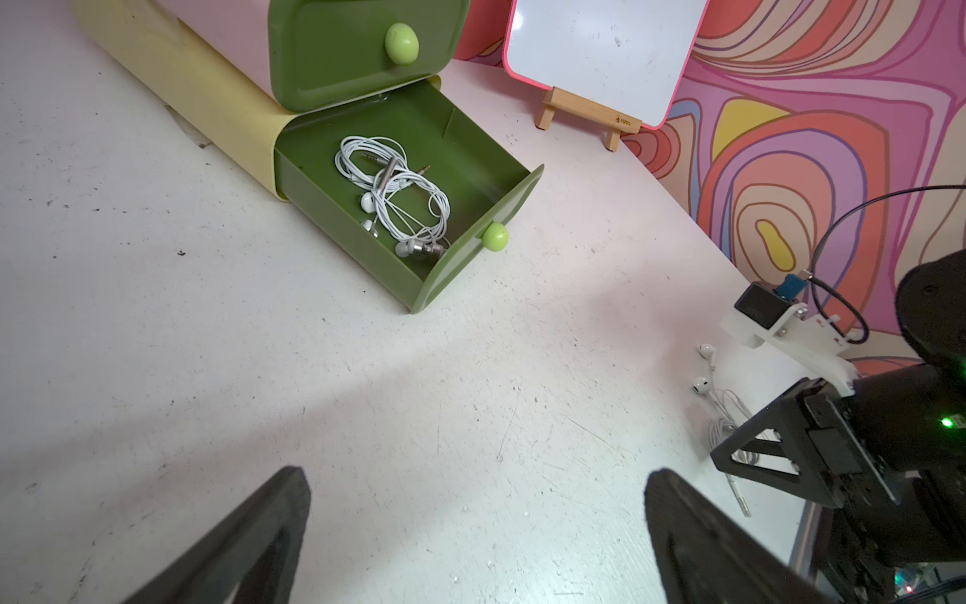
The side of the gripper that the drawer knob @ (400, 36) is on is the left.
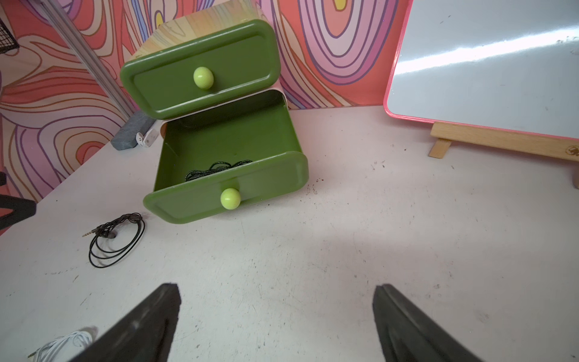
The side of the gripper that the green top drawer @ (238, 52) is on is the left.
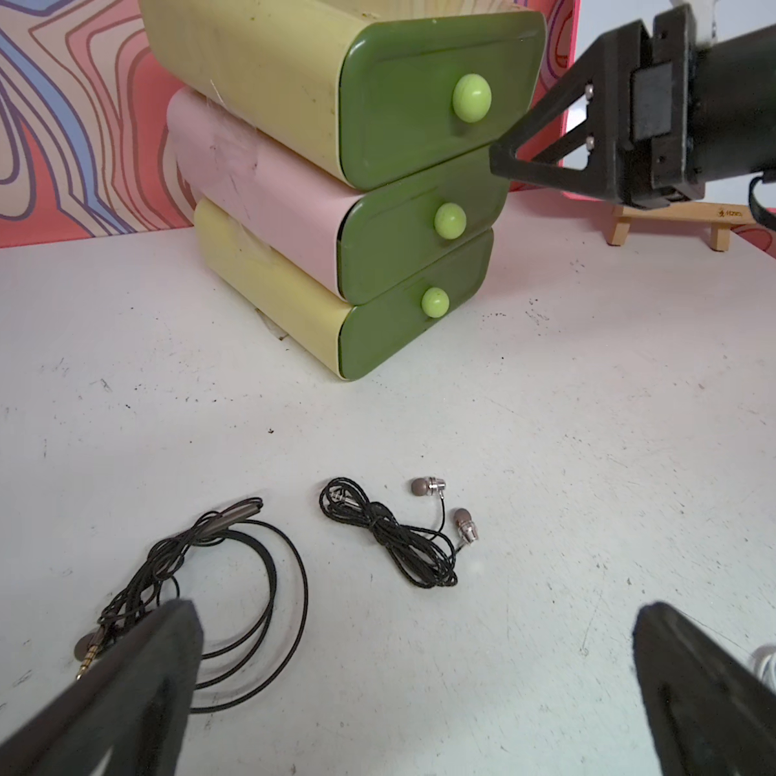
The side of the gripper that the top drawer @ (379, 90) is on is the left.
